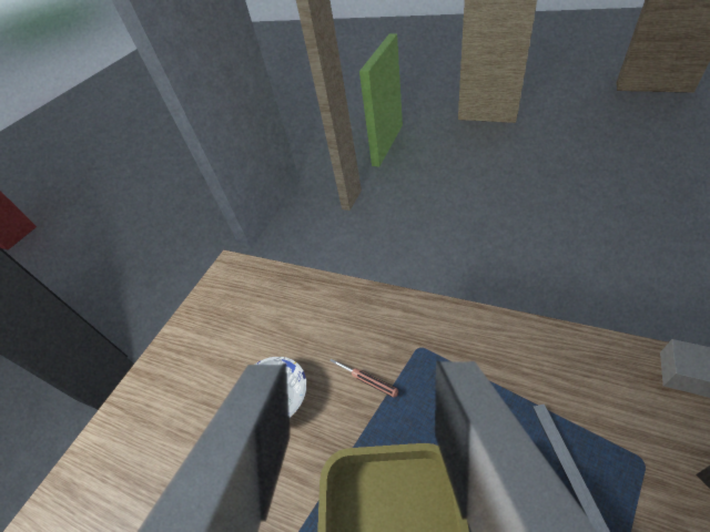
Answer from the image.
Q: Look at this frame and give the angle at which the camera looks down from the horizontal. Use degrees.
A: ~48 degrees
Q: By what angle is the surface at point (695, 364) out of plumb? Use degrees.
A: ~90 degrees
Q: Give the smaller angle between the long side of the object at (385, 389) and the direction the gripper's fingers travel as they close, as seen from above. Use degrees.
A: ~32 degrees
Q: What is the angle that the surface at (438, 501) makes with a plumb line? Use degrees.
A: ~90 degrees
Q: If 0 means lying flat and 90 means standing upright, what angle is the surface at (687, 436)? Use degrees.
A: ~0 degrees
